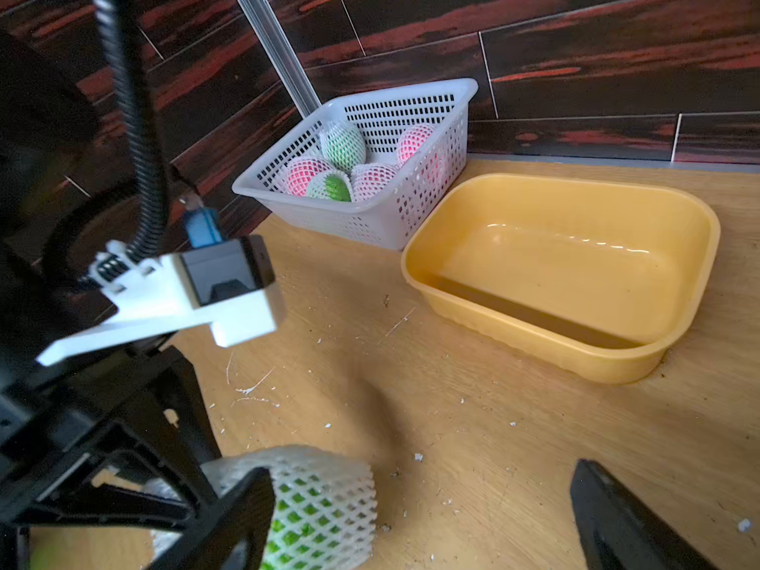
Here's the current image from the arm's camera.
claw tip to the white basket at (379, 221) distance ... 32 centimetres
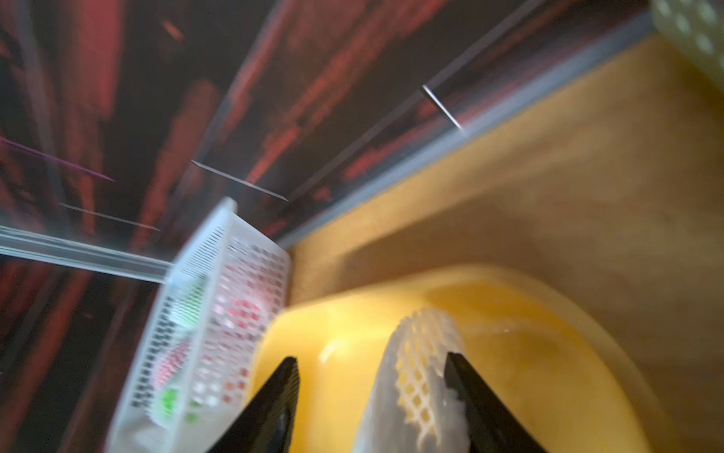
claw tip to the white basket at (227, 252) distance ... 24 centimetres
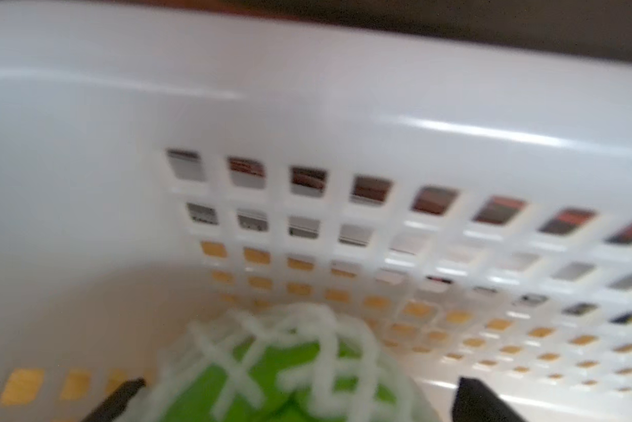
claw tip to the white basket at (15, 146) distance ... 8 centimetres
